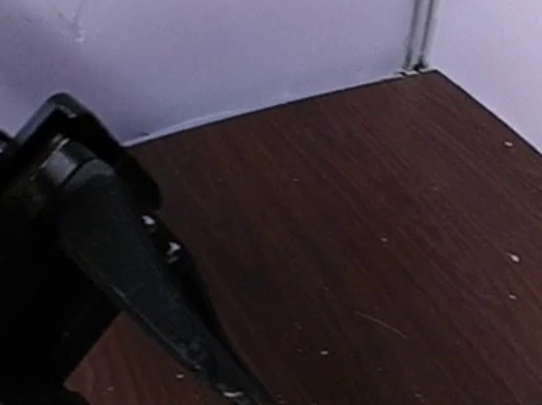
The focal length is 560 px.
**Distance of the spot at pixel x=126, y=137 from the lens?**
About 76.3 centimetres

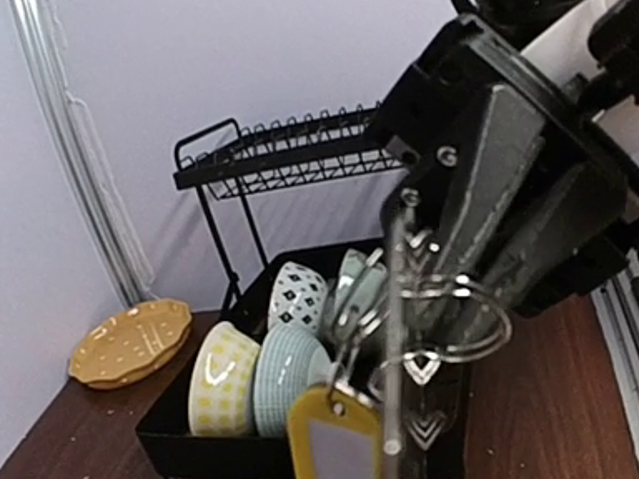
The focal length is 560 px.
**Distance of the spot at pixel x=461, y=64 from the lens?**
About 15.9 centimetres

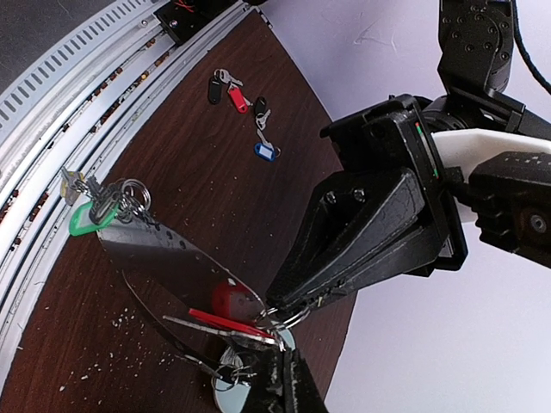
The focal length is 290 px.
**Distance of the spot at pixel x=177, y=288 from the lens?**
About 12.9 centimetres

